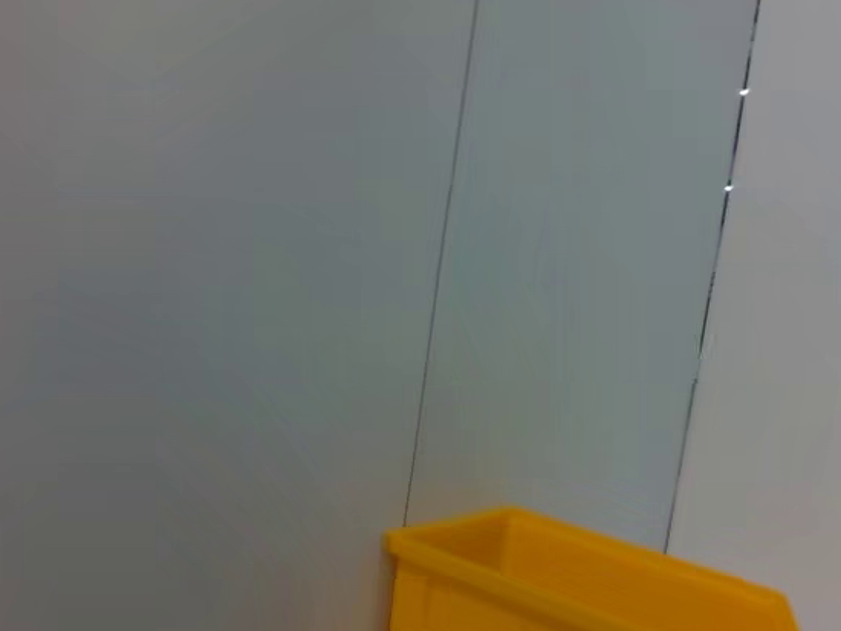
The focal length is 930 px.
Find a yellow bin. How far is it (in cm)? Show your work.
Pixel: (526, 611)
Edges: (392, 617), (791, 617)
Size in the image = 791 − 392 = 399 px
True size ≈ 22.3 cm
Depth = focal length × true size / size in the image = 930 × 22.3 / 399 = 52.0 cm
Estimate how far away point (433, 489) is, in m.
0.576
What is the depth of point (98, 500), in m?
0.392
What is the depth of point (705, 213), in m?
0.802
